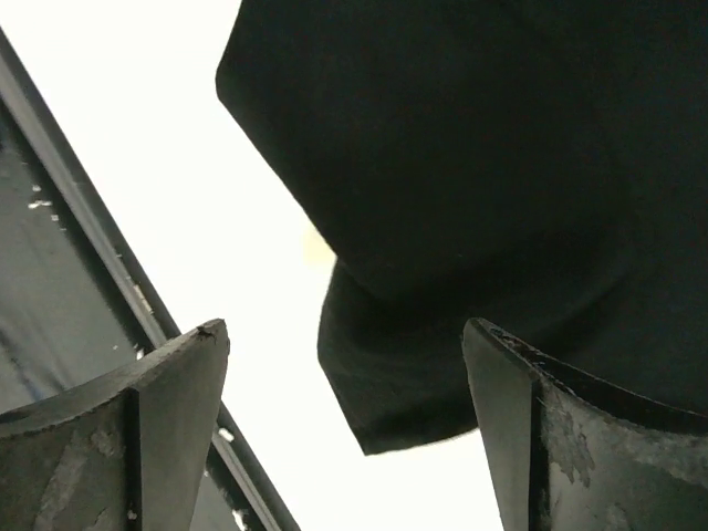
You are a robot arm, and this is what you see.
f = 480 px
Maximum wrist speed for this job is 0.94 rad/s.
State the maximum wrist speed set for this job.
0.94 rad/s

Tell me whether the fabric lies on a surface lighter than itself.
Yes, the surface under the fabric is lighter than it.

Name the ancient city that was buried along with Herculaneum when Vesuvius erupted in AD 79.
Pompeii was buried in that eruption.

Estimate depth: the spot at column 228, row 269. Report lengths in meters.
0.197 m.

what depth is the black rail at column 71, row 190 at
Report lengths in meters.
0.201 m.

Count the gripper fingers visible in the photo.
There are two gripper fingers visible.

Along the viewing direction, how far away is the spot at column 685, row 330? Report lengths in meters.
0.167 m.

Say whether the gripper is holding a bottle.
No, it isn't.

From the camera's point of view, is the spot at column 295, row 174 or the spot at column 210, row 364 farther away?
The spot at column 295, row 174.

